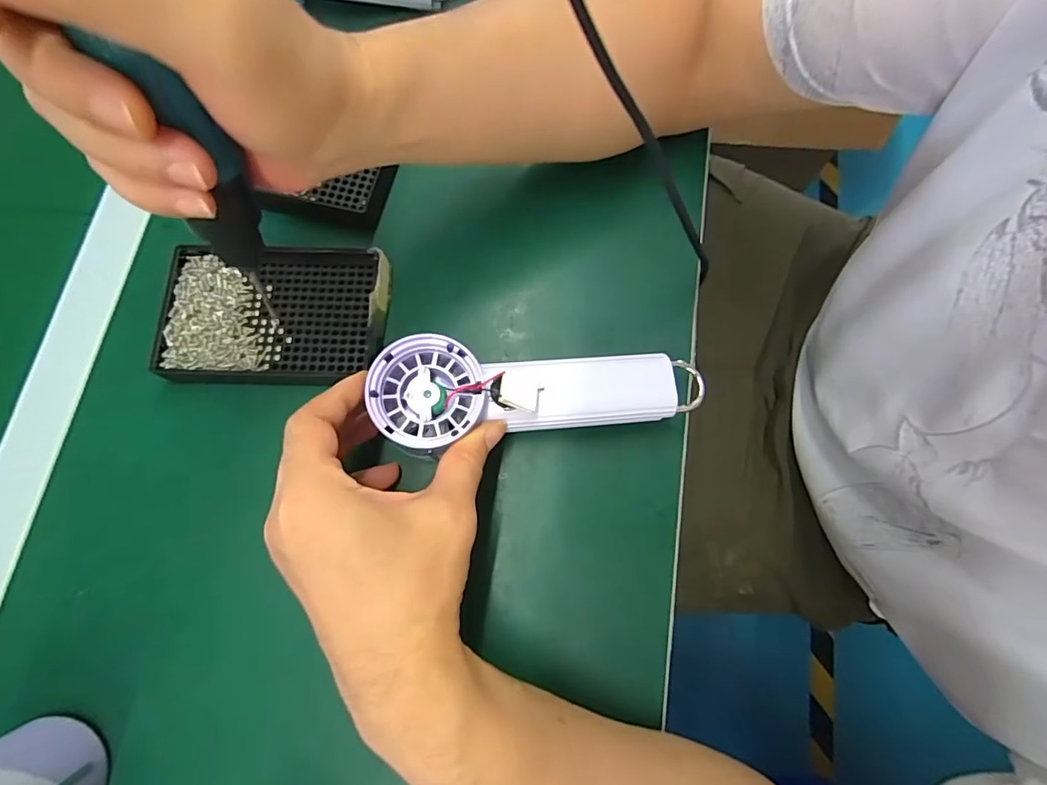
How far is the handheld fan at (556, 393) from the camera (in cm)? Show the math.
Edges: (364, 393), (704, 393)
Actual size ≈ 19.2 cm
Size in pixels = 704 - 364 = 340 px
Focal length ≈ 490 px
Depth = focal length × actual size / size in pixels = 490 × 19.2 / 340 = 27.7 cm
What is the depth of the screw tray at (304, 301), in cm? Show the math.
Edges: (160, 313), (387, 318)
Actual size ≈ 14.8 cm
Size in pixels = √((387 - 160)² + (318 - 313)²) = 227 px
Depth = focal length × actual size / size in pixels = 490 × 14.8 / 227 = 31.9 cm
